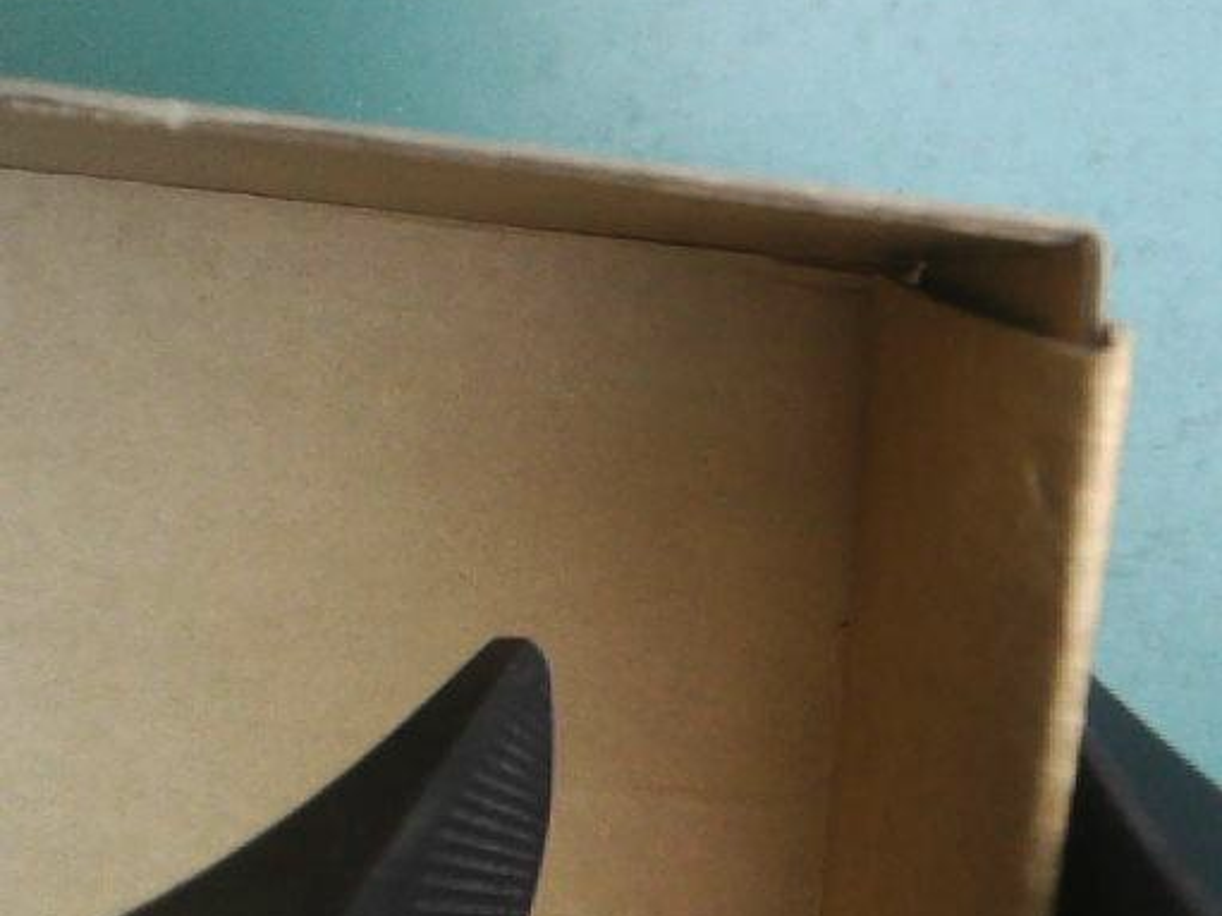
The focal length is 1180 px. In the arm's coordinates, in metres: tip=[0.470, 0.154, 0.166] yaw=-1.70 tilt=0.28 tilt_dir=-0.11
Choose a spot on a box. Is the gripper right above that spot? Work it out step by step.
Box: at (364, 400)
Going straight down, the gripper lands at: (772, 585)
Offset right in the picture ≈ -0.062 m
Offset up in the picture ≈ 0.028 m
Picture right, in the arm's axes = (cos(yaw), sin(yaw)) = (cos(-1.70), sin(-1.70)) = (-0.129, -0.992)
Picture up, in the arm's axes = (-sin(yaw), cos(yaw)) = (0.992, -0.129)
Move = offset right × picture right + offset up × picture up = -0.062 × (-0.129, -0.992) + 0.028 × (0.992, -0.129) = (0.036, 0.058) m
Goal = tip + move = (0.470, 0.154) + (0.036, 0.058) = (0.506, 0.212) m
Length of the move = √(0.036² + 0.058²) = 0.068 m
Lined up (within 0.02 m)? 0.068 ≥ 0.02, so no
